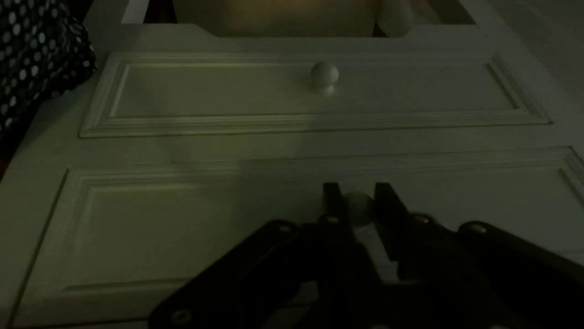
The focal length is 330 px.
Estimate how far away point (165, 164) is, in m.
0.19
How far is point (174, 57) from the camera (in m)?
0.24
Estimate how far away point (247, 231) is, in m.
0.17
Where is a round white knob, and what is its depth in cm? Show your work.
Pixel: (325, 71)
Endpoints: (318, 92), (328, 63)
Span in the image = sqrt((328 - 318)**2 + (92 - 63)**2) = 31 px
Actual span ~ 2.0 cm
Distance = focal length * actual span / span in the image = 330 * 2.0 / 31 = 21.3 cm
